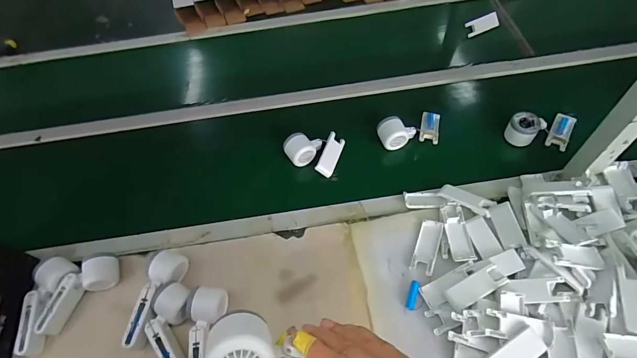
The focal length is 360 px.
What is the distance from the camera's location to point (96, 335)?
24.33 inches

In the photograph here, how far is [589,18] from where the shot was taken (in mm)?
933

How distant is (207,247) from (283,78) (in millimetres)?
669

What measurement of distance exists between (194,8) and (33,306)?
2.767ft

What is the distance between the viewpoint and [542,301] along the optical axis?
55.4cm

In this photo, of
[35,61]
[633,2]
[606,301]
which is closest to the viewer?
[606,301]

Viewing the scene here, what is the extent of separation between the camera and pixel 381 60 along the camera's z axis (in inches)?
42.26

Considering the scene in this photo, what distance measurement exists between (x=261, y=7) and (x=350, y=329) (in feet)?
3.29

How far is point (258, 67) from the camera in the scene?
1.14 meters

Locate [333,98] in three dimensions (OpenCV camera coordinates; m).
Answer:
(0.040, -0.211, 0.932)

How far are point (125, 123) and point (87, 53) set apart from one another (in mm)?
310

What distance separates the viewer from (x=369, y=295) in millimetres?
621

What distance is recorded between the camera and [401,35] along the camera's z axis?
1.02 metres

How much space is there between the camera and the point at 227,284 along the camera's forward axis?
0.65m

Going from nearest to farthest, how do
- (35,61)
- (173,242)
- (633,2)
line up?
(173,242), (633,2), (35,61)

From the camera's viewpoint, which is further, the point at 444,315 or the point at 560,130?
the point at 560,130

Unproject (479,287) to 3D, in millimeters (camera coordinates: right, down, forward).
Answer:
(265, 178, 585)

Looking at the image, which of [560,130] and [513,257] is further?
[560,130]

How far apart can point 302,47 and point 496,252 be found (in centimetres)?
81.5

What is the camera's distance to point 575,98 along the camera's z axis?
78.1 centimetres

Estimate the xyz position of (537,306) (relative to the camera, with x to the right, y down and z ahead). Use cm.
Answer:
(34.9, 20.3, 56.7)

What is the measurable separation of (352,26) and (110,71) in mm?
797

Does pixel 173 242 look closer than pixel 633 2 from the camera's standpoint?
Yes
